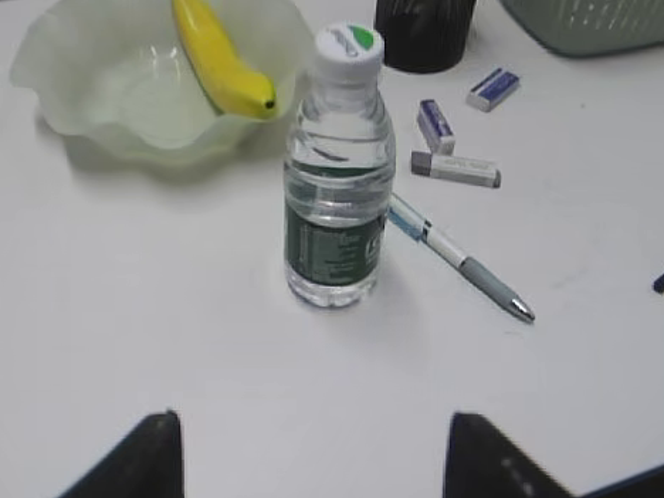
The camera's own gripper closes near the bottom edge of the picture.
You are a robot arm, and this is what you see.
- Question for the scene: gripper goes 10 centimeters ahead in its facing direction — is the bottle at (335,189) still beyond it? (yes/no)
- yes
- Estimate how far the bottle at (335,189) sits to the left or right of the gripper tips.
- right 15 millimeters
